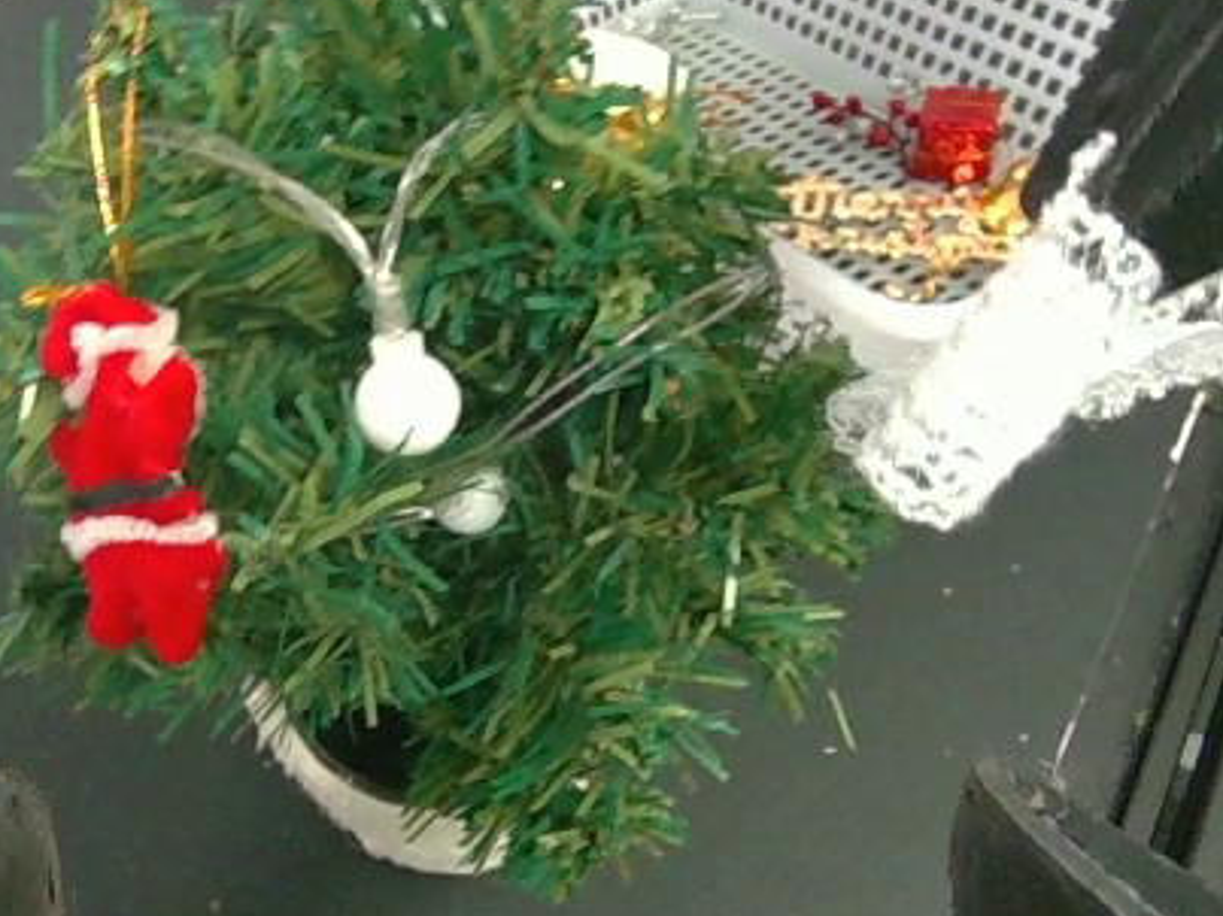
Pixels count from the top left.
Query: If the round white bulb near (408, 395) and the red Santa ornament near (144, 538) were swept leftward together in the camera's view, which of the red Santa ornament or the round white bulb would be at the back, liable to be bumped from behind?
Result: The round white bulb
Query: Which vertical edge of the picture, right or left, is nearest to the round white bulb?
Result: Left
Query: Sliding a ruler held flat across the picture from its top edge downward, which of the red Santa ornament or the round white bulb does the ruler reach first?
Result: The round white bulb
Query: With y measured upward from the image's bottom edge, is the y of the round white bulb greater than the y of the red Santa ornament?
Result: Yes
